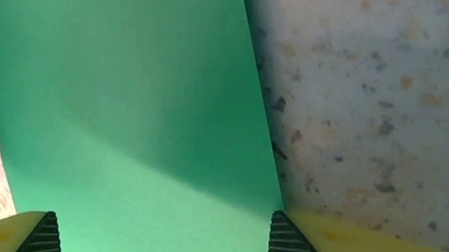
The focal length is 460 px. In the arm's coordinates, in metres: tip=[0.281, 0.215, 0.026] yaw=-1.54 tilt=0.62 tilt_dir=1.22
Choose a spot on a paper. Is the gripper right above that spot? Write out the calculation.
Paper: at (109, 35)
Where the gripper would land: (207, 195)
Offset right in the image ≈ -0.028 m
Offset up in the image ≈ 0.036 m
Image right, in the arm's axes = (cos(yaw), sin(yaw)) = (cos(-1.54), sin(-1.54)) = (0.031, -1.000)
Image up, in the arm's axes = (-sin(yaw), cos(yaw)) = (1.000, 0.031)
Move = offset right × image right + offset up × image up = -0.028 × (0.031, -1.000) + 0.036 × (1.000, 0.031) = (0.035, 0.029) m
New position = tip + move = (0.281, 0.215) + (0.035, 0.029) = (0.316, 0.244) m
Distance to move = √(0.035² + 0.029²) = 0.045 m
Lined up (within 0.02 m)? 0.045 ≥ 0.02, so no
